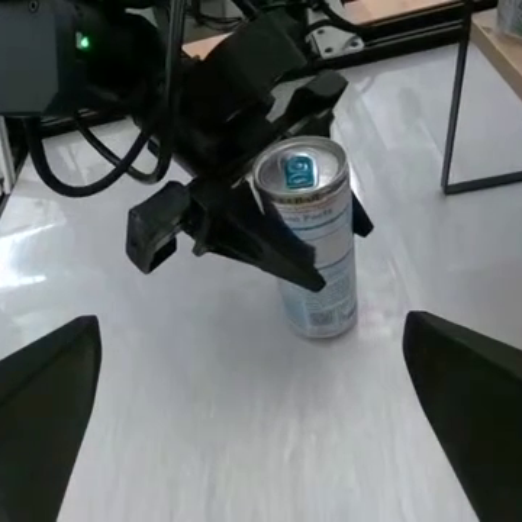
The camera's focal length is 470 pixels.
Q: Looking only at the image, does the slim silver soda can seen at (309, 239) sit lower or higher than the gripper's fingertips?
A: higher
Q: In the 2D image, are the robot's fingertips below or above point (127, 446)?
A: above
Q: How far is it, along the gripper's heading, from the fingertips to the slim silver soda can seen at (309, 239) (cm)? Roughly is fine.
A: 15
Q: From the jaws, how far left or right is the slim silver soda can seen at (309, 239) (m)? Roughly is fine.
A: right 0.04
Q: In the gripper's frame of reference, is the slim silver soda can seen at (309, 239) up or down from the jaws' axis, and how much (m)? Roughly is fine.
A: down 0.03
